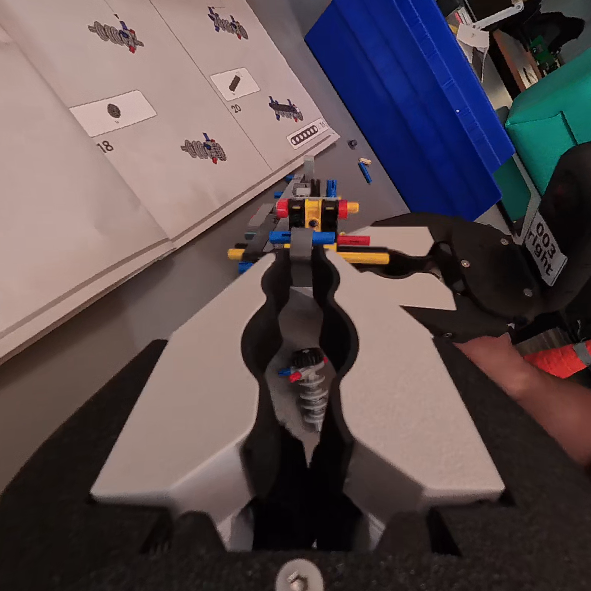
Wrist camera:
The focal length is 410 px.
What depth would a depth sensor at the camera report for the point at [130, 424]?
3 inches from the camera.
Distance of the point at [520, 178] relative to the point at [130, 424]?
About 49 inches, straight-line.
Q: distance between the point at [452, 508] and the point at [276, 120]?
Roughly 14 inches in a straight line.
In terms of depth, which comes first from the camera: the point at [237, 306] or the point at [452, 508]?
The point at [452, 508] is closer.
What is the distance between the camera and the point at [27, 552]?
The depth is 2 inches.
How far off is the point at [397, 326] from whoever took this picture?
Somewhere near 4 inches.
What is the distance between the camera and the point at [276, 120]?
About 14 inches.
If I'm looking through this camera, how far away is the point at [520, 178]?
Its depth is about 43 inches.
